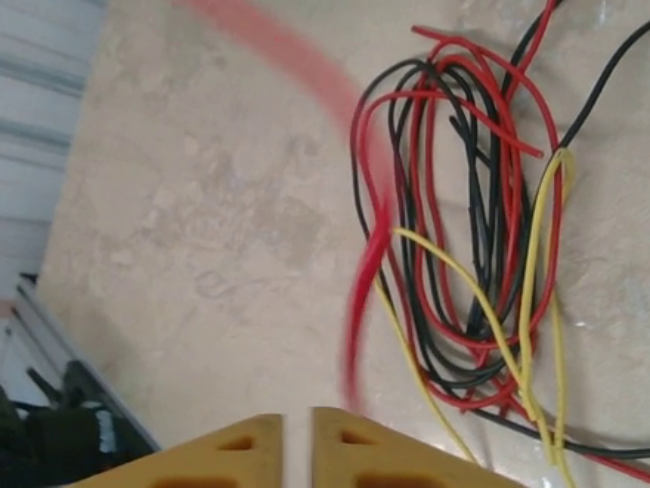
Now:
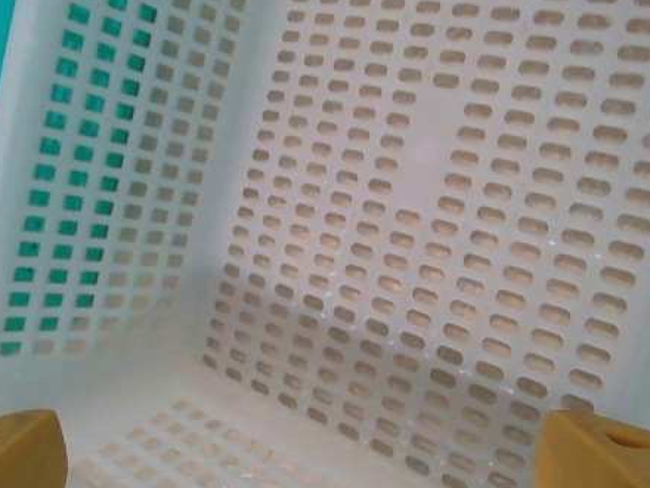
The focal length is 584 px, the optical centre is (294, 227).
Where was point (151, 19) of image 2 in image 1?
out of view
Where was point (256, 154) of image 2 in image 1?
out of view
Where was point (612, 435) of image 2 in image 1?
on the gripper
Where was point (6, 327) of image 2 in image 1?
out of view
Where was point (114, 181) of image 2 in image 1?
out of view
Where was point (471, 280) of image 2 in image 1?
out of view
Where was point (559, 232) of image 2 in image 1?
out of view
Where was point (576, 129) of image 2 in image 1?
out of view
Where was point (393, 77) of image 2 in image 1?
out of view
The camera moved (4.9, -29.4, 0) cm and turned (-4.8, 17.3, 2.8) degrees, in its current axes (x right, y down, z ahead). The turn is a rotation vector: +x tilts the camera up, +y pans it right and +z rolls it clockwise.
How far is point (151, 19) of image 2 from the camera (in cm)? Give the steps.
Match in image 1: out of view, so can't triangulate
Estimated depth: about 24.2 cm
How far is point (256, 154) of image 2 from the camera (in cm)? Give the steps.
Match in image 1: out of view, so can't triangulate
Estimated depth: about 27.9 cm
